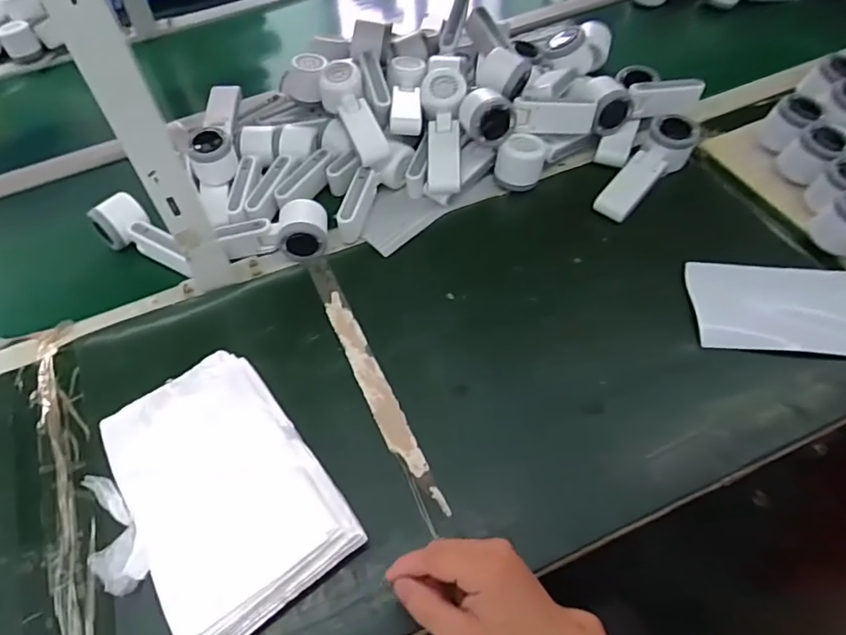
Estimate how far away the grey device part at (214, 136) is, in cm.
74.3
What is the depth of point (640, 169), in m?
0.661
